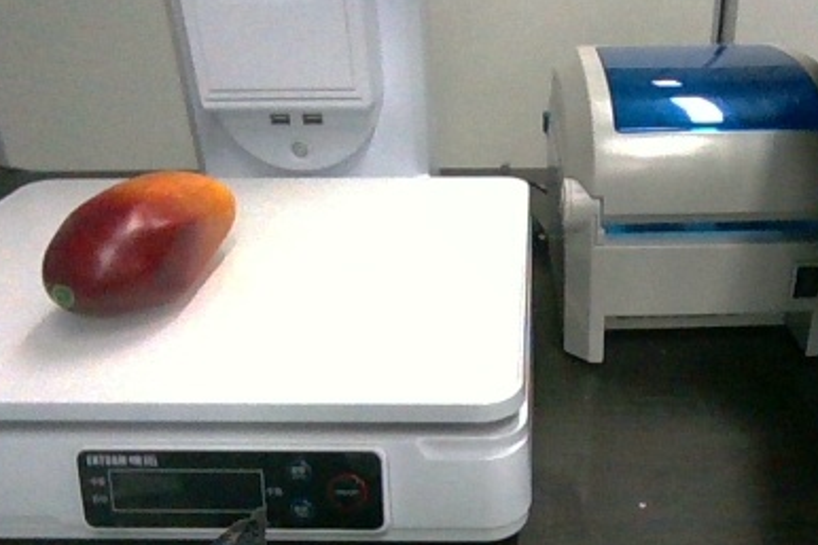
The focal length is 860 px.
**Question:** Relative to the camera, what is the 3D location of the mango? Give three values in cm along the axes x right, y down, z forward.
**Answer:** -17.9, -5.2, 39.2

